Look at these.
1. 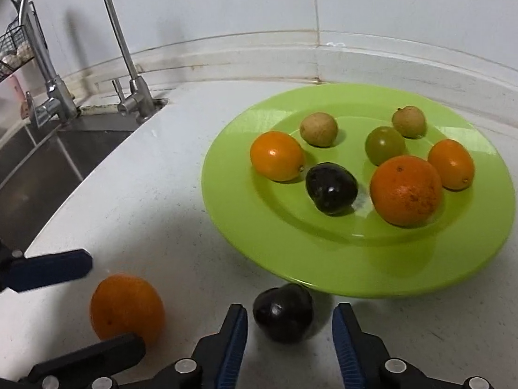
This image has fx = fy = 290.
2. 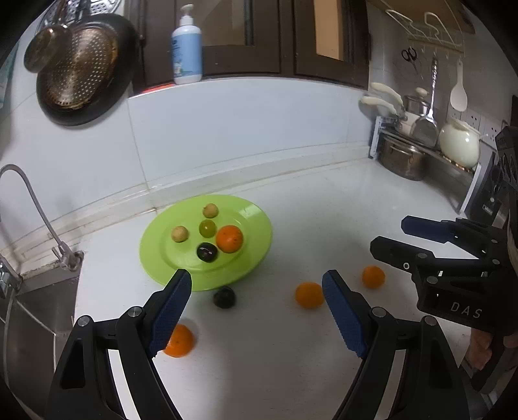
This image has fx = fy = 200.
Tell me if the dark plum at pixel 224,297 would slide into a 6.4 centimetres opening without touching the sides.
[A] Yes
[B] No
A
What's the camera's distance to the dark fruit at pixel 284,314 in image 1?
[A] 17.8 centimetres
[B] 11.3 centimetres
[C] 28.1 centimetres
B
